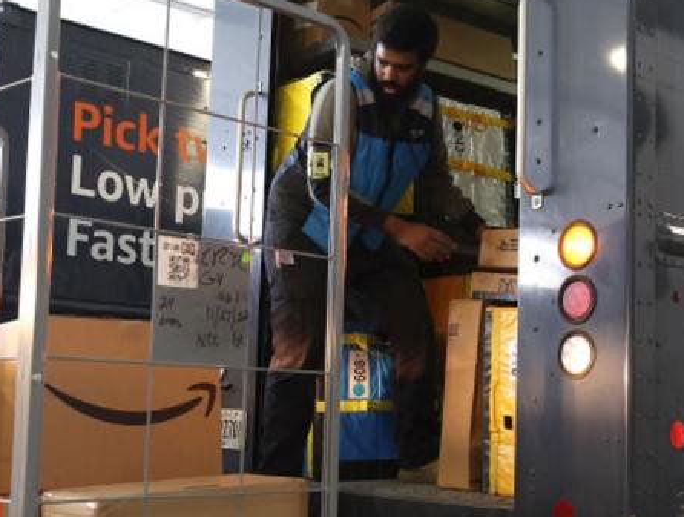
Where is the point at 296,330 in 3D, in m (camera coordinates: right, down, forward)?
(-0.16, 0.26, 4.37)

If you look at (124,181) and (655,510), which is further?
(124,181)

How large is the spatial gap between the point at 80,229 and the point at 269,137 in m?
2.95

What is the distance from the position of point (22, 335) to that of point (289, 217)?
1955mm

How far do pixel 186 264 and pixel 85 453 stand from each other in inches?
22.2

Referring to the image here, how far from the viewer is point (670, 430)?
3.30m

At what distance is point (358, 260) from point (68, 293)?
9.32ft

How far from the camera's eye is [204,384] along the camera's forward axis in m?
3.28

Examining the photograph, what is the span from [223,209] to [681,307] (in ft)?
6.49

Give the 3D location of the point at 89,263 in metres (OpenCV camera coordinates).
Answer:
(-1.52, 0.03, 7.35)

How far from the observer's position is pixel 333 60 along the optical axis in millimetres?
5119

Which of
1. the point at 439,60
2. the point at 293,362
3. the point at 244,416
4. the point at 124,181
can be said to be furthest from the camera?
the point at 124,181

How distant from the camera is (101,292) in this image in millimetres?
7376

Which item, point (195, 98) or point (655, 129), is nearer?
point (655, 129)

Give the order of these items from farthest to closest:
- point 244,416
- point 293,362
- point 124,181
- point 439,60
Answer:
point 124,181 → point 439,60 → point 293,362 → point 244,416

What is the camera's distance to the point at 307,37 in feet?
16.5

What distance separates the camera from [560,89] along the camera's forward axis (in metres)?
3.48

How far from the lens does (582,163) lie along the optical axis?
3.40 metres

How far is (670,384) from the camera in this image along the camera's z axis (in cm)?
332

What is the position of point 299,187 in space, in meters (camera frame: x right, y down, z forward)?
(-0.16, -0.26, 4.50)

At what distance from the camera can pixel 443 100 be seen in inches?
222

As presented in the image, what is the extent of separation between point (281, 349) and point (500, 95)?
251cm
